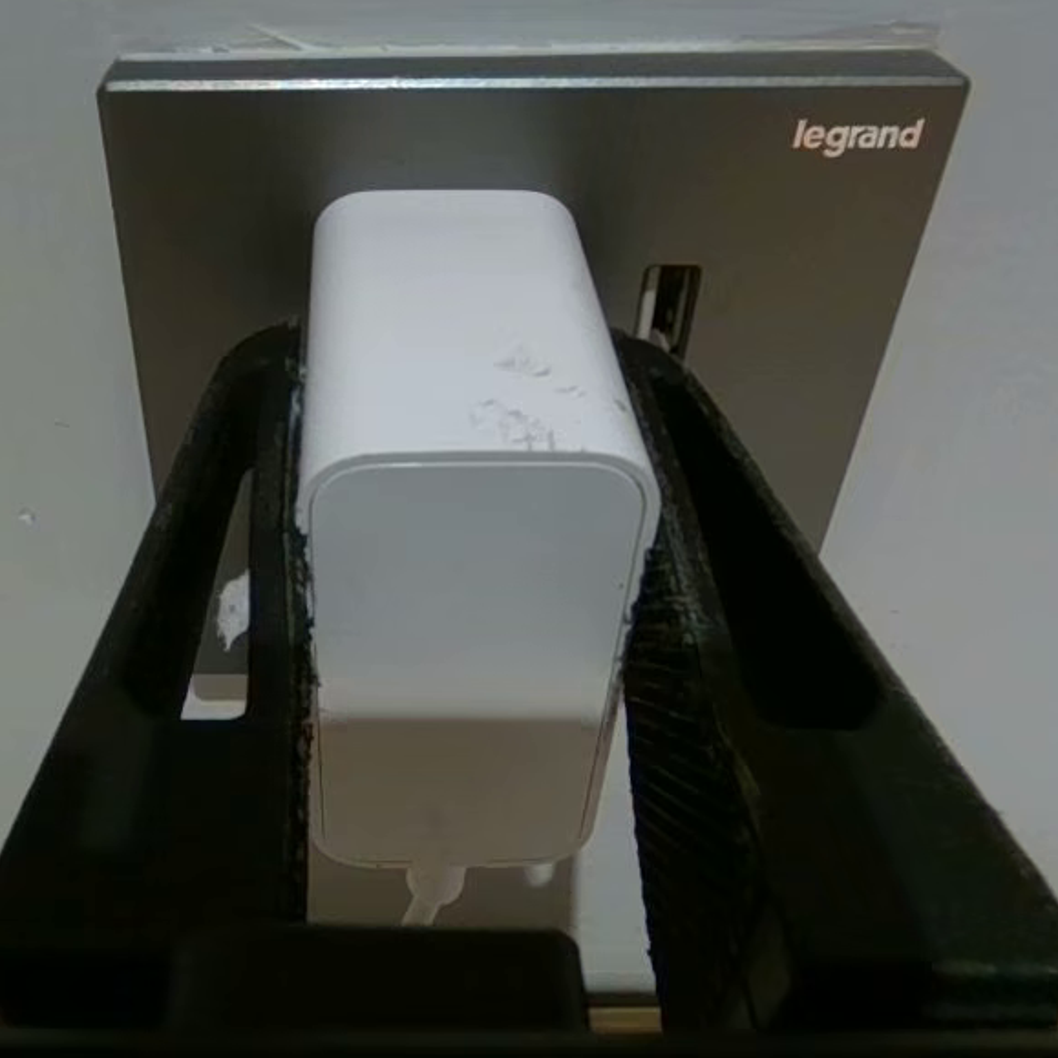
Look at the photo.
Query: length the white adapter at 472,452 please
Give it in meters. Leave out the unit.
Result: 0.072
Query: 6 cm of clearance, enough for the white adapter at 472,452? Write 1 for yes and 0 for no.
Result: 1
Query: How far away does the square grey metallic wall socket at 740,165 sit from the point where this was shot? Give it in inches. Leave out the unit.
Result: 5.2
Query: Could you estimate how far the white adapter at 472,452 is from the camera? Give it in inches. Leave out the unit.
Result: 3.8
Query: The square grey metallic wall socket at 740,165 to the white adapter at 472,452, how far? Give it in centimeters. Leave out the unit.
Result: 5.9
